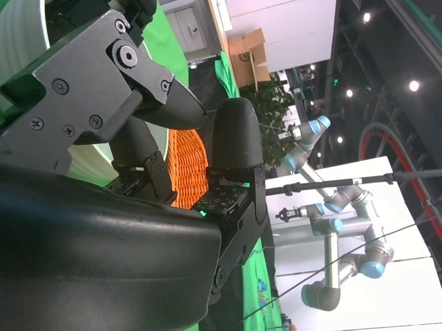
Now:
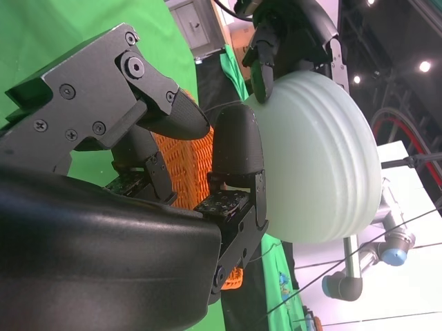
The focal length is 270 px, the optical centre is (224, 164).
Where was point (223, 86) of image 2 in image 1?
[215, 92]
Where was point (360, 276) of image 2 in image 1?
[338, 287]
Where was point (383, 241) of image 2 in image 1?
[363, 253]
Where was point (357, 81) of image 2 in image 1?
[349, 94]
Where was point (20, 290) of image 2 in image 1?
on the gripper
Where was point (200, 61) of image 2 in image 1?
[195, 66]
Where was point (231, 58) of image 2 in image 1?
[226, 66]
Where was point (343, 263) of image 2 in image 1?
[322, 272]
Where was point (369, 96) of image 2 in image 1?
[360, 110]
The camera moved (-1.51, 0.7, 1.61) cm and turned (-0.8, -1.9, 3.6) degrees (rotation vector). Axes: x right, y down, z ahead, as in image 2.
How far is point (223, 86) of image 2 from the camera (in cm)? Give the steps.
Same point in image 1: (215, 92)
Lens distortion: small
Corrected for the turn = (215, 92) rotated by (0.8, 1.9, -3.6) degrees = (219, 88)
Parallax in x = 219 - 223 = -4 px, too small to triangulate
Depth ≈ 128.2 cm
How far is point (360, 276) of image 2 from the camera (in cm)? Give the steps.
Same point in image 1: (338, 287)
Lens distortion: small
Corrected for the turn = (338, 287) rotated by (0.8, 1.9, -3.6) degrees = (355, 277)
Parallax in x = 355 - 360 = -5 px, too small to triangulate
Depth ≈ 135.2 cm
